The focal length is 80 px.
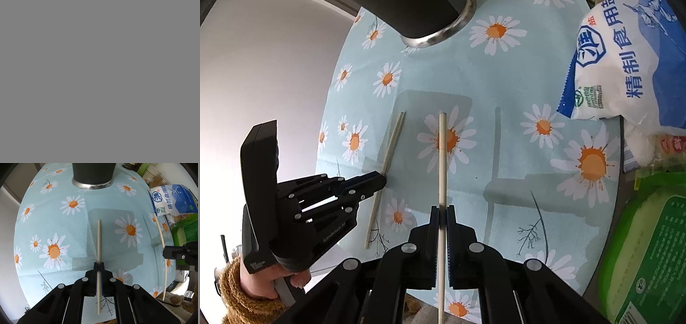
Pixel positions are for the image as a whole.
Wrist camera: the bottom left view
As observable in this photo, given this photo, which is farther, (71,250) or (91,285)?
(71,250)

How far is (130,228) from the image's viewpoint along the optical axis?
146 millimetres

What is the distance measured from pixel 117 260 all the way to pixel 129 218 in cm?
9.2

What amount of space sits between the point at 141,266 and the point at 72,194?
224mm

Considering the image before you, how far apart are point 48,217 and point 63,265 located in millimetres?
104

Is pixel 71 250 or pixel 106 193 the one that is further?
pixel 106 193

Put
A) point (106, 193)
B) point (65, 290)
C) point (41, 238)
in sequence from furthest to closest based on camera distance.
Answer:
point (106, 193) → point (41, 238) → point (65, 290)

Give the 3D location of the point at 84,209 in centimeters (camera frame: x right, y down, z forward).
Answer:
(-3.0, -7.3, 14.0)

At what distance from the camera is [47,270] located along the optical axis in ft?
0.385

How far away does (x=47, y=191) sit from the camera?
0.451 feet

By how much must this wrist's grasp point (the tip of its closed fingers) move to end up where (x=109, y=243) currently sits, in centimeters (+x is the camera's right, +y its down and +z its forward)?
(1.8, -3.9, 0.6)

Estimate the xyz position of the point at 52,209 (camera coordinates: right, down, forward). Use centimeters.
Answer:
(-10.5, -8.1, 13.3)

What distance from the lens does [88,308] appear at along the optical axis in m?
0.116

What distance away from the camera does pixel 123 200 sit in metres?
0.154

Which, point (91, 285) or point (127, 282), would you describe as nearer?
point (91, 285)

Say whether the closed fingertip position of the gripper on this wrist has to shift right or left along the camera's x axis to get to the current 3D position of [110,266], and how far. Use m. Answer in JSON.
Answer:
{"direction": "right", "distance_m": 0.020}

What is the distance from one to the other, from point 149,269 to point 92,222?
6.23 inches

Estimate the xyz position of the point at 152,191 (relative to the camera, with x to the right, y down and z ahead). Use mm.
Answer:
(168, -171, 151)

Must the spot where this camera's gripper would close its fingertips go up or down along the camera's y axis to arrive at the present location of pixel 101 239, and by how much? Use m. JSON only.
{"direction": "up", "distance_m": 0.047}

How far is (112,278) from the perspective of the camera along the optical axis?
0.081 meters

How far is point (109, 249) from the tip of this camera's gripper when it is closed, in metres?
0.034

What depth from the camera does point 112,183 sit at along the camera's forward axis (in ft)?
0.520

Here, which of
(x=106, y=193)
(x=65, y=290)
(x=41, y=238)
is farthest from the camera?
(x=106, y=193)

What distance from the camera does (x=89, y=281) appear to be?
7.8cm

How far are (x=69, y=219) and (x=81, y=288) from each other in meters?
0.123

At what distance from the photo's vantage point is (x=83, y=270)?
12.6 cm

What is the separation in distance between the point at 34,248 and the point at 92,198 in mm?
169
